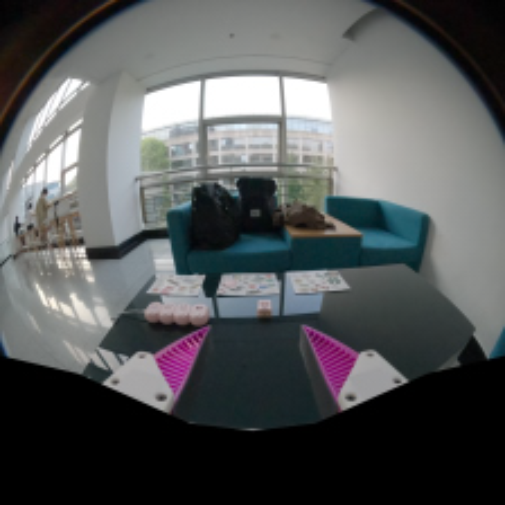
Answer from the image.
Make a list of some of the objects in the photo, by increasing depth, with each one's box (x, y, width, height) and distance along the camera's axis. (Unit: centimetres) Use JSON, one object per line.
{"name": "pink cube", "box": [144, 302, 18, 20], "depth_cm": 49.6}
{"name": "pink cube", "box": [189, 304, 21, 23], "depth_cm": 50.1}
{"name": "pink cube", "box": [174, 304, 15, 21], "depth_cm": 50.9}
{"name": "pink cube", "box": [160, 304, 16, 21], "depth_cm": 51.2}
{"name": "pink cube", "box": [257, 300, 16, 18], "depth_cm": 53.1}
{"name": "printed paper sheet", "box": [147, 275, 58, 23], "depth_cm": 71.1}
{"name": "printed paper sheet", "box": [289, 271, 60, 24], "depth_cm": 71.4}
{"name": "printed paper sheet", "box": [216, 273, 64, 22], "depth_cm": 71.9}
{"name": "black backpack", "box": [192, 183, 49, 67], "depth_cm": 106.4}
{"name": "wooden side table", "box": [284, 214, 79, 57], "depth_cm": 108.8}
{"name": "teal sofa", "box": [167, 203, 124, 72], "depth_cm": 110.4}
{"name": "brown bag", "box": [273, 201, 61, 29], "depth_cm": 115.7}
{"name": "teal sofa", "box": [325, 196, 103, 75], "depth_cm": 140.7}
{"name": "black backpack", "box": [237, 178, 40, 54], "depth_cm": 145.2}

